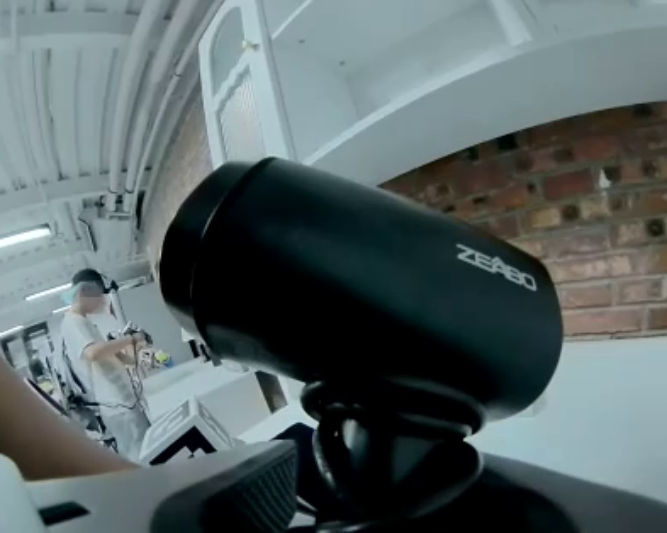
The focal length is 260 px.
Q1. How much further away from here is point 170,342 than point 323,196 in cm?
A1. Estimated 199.2 cm.

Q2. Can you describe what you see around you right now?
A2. A large black cylindrical object with pale lettering on its side fills the middle of my view, with a black cord looped beneath it. Behind it are white shelving and a brick wall on the right. On the left, a person in a cap and light t-shirt stands in a bright room with exposed pipes along the ceiling.

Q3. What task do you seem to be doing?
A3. Possibly handling a black corded appliance

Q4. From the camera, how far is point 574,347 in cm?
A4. Depth: 35.3 cm.

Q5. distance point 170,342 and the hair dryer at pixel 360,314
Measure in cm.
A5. approx 257.3 cm

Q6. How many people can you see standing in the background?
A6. I can see one person standing in the background.

